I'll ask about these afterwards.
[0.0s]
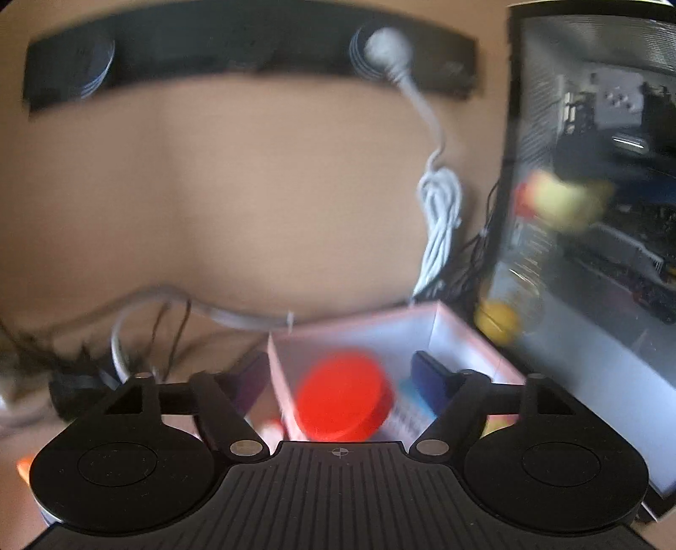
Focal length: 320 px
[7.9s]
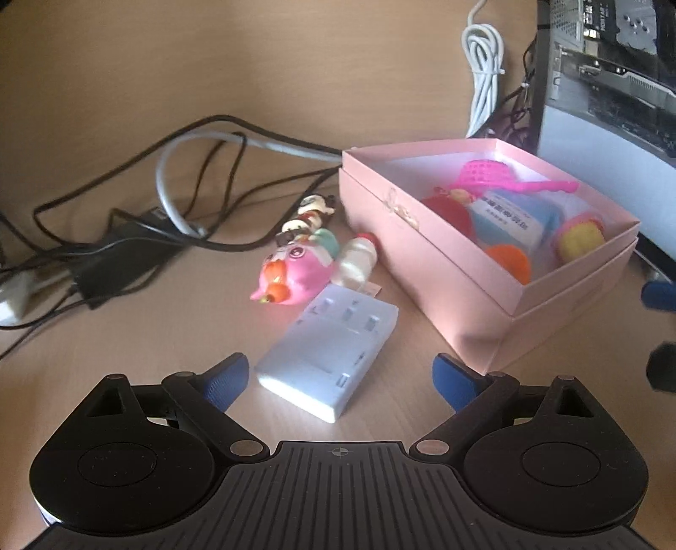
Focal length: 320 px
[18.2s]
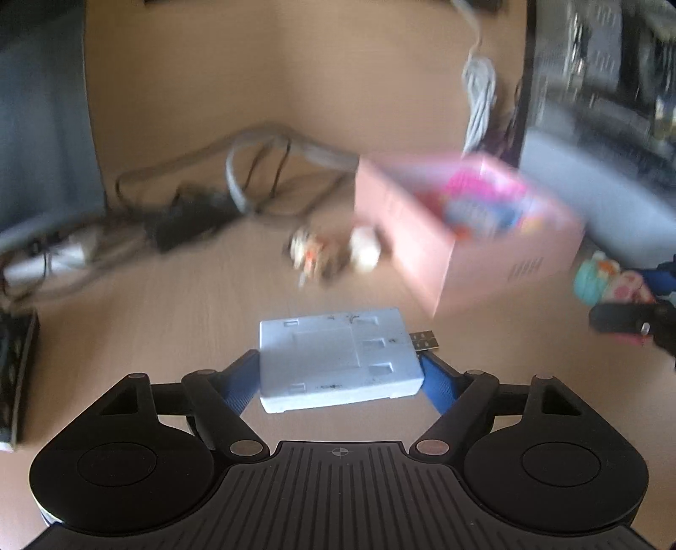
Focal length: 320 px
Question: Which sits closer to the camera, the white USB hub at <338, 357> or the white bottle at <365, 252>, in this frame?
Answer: the white USB hub

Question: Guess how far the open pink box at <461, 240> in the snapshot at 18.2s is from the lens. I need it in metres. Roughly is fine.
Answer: 0.22 metres

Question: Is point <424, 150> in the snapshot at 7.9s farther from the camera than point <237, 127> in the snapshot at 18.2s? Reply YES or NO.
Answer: NO

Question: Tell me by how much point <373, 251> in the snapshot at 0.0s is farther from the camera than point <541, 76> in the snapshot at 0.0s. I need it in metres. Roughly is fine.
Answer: 0.16 metres

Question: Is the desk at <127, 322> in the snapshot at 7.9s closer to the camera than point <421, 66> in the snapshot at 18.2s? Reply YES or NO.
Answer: YES

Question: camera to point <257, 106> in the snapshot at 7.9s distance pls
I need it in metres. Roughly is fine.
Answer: 0.26 metres

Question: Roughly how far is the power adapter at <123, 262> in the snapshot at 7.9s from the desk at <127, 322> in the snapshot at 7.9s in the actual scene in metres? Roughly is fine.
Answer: 0.05 metres

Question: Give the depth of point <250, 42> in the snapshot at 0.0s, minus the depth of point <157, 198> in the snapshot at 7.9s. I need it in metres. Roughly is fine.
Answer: -0.07 metres

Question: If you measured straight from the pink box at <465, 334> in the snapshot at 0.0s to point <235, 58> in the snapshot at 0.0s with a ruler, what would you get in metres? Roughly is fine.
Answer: 0.34 metres

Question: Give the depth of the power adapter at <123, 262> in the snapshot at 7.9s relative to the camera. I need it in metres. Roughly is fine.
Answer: 0.22 metres

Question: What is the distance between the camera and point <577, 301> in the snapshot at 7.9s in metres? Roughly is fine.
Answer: 0.16 metres

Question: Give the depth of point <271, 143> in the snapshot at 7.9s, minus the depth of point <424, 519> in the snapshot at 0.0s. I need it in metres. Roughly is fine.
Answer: 0.23 metres

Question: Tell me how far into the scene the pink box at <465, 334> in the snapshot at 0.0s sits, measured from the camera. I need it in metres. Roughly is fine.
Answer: 0.31 metres

